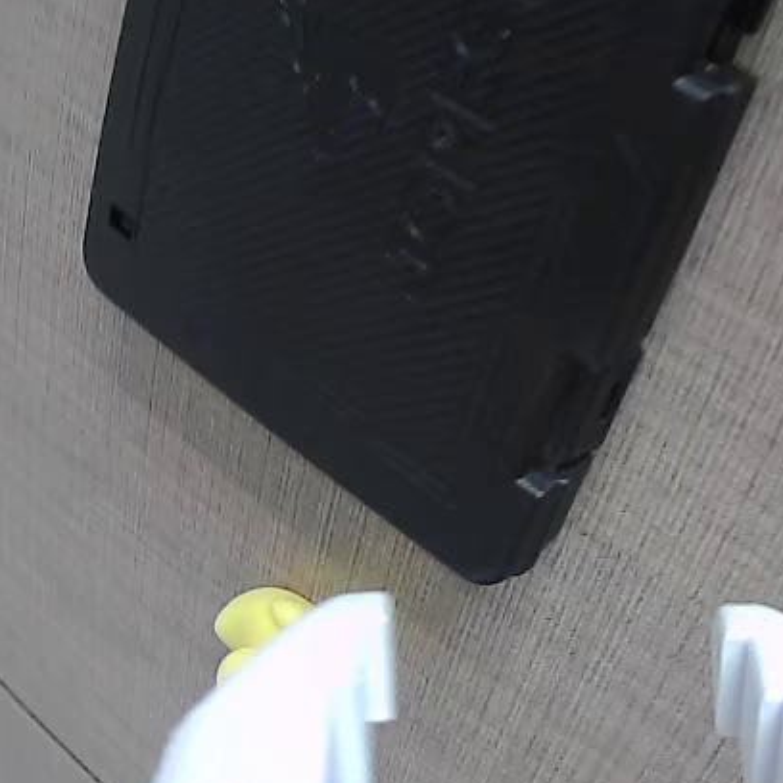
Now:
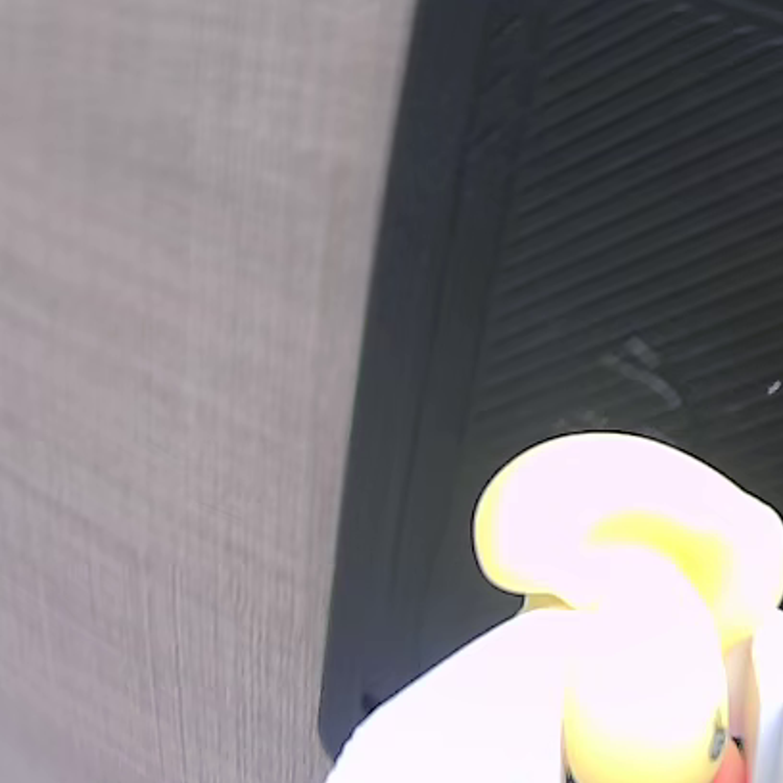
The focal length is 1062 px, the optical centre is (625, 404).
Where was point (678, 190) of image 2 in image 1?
out of view
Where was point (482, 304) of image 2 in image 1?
out of view
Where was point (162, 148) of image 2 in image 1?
out of view
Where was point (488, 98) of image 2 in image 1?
out of view
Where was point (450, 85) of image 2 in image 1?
out of view
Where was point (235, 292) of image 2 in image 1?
out of view
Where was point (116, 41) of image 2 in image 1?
out of view
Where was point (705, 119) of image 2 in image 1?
out of view
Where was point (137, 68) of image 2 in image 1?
out of view
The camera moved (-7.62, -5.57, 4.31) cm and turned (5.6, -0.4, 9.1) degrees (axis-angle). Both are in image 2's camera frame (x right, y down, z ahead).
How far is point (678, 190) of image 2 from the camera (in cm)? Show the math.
Same point in image 1: out of view, so can't triangulate
Estimated depth ≈ 12.7 cm
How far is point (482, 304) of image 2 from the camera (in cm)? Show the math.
Same point in image 1: out of view, so can't triangulate
Estimated depth ≈ 14.2 cm
